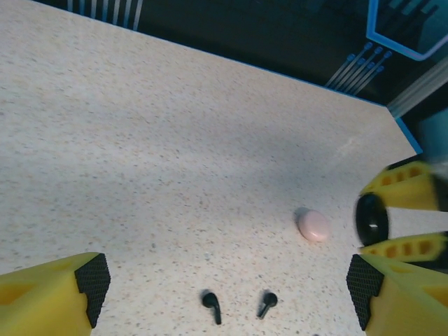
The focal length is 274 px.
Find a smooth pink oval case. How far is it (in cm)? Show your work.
Pixel: (313, 225)
Edges: (302, 215), (326, 239)
Size in the image = sqrt((326 - 302)**2 + (239 - 215)**2) = 34 px
Physical size ~ 4.8 cm
Distance = focal length * physical size / size in the image = 274 * 4.8 / 34 = 38.7 cm
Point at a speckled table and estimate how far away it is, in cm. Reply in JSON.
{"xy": [175, 139], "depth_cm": 40.1}
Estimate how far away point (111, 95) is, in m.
0.397
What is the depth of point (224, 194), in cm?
38.4
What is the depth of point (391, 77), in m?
0.752
